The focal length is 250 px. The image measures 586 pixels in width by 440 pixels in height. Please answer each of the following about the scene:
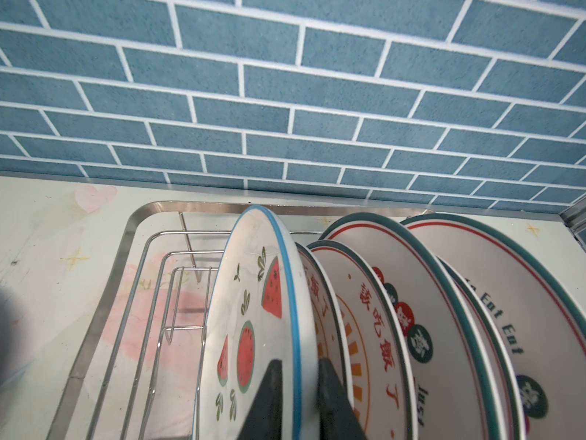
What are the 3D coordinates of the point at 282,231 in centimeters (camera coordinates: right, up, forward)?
(-0.5, -0.6, 11.7)

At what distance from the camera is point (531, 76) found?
296 millimetres

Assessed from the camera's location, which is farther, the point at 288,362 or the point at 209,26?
the point at 209,26

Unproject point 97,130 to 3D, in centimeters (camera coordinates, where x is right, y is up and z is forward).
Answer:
(-26.5, 11.3, 34.5)

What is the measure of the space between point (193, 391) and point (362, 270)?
0.216 metres

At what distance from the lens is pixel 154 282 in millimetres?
300

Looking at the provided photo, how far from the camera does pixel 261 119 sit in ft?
1.097

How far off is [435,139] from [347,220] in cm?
26.1

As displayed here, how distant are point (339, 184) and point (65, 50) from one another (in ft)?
1.226

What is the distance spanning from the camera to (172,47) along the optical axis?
271mm

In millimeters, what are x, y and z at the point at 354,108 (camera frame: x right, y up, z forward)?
(80, 134, 324)

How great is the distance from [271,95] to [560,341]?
12.55 inches

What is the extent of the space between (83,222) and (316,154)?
33.4cm

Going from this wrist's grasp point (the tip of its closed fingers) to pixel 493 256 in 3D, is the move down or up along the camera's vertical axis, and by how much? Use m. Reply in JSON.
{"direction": "up", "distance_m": 0.034}

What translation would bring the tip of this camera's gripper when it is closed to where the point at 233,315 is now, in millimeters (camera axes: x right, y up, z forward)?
(-48, -17, 104)

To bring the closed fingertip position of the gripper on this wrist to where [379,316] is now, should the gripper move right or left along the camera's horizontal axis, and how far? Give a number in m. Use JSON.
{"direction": "right", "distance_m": 0.044}

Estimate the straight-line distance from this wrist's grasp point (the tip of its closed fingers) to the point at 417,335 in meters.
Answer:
0.069

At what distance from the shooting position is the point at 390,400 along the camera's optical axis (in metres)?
0.103

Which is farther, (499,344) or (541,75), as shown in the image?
(541,75)

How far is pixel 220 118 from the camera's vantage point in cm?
33.3

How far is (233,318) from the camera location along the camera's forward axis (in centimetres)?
19.5

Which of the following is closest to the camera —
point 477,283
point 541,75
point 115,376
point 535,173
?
point 477,283

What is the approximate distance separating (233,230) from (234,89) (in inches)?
7.17

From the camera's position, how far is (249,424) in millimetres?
62

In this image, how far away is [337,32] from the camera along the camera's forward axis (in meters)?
0.263

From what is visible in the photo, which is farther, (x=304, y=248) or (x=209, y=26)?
(x=209, y=26)

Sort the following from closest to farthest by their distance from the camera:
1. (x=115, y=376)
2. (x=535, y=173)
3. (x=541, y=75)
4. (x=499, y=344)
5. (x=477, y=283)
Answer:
(x=499, y=344), (x=477, y=283), (x=115, y=376), (x=541, y=75), (x=535, y=173)
